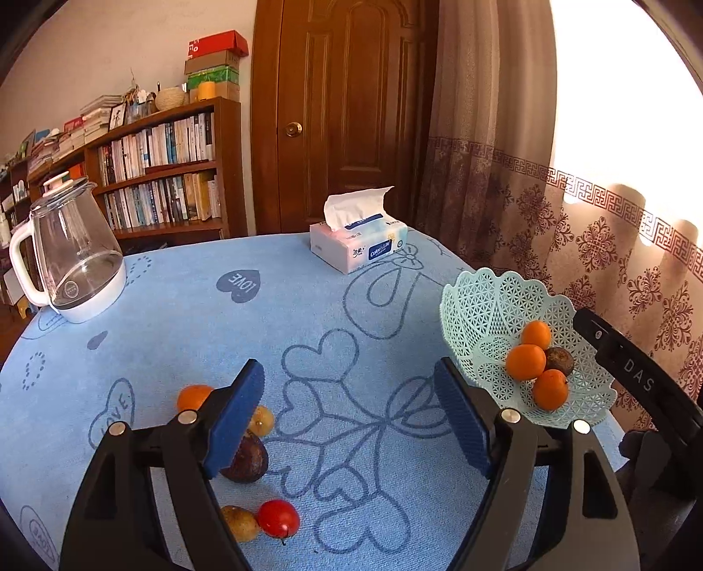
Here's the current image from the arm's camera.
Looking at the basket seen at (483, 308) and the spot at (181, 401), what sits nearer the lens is the spot at (181, 401).
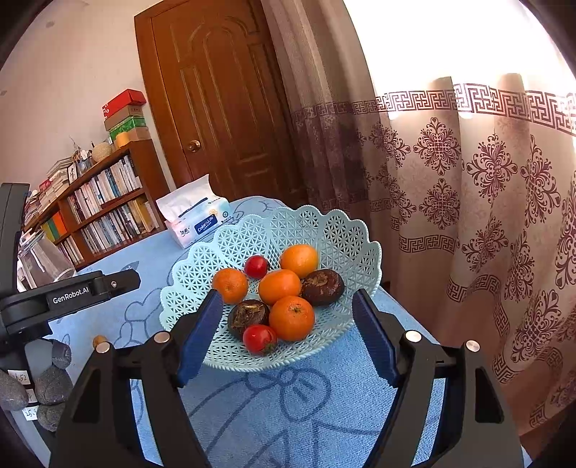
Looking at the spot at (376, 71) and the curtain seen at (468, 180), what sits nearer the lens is the curtain seen at (468, 180).
